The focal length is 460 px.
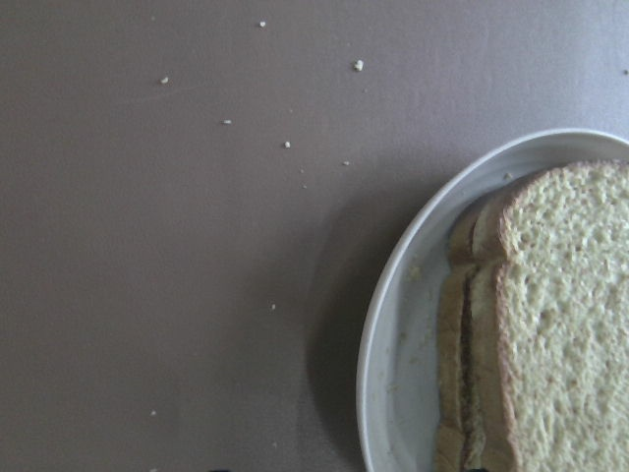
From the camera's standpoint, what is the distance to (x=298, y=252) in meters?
0.178

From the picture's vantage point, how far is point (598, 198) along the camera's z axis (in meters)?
0.171

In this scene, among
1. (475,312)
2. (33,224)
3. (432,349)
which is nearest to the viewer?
(33,224)

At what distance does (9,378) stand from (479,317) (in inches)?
6.35

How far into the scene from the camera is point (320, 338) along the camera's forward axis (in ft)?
0.598

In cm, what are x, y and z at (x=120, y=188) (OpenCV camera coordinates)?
(-6.6, -1.7, 15.5)

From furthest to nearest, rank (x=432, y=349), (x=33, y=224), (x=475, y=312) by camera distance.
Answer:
(x=432, y=349) > (x=475, y=312) > (x=33, y=224)

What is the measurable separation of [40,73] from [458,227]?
0.523ft

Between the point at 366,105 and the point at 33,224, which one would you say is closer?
the point at 33,224

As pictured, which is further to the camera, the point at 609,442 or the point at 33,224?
the point at 609,442

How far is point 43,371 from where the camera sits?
151 millimetres

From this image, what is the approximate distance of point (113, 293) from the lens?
0.514ft

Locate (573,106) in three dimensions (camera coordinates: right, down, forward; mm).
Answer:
(126, -64, 221)

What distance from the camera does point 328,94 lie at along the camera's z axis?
178 mm

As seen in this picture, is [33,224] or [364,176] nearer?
[33,224]

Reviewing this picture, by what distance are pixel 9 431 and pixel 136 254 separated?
0.229 ft

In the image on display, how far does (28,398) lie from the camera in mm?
150

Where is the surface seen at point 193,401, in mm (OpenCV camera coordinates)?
(-45, 60, 168)

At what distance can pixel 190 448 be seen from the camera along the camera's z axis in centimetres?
16.8

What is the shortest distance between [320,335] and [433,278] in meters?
0.054

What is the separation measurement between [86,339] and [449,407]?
0.142 m

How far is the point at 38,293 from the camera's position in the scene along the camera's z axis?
149mm

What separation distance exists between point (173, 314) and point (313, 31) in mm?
118
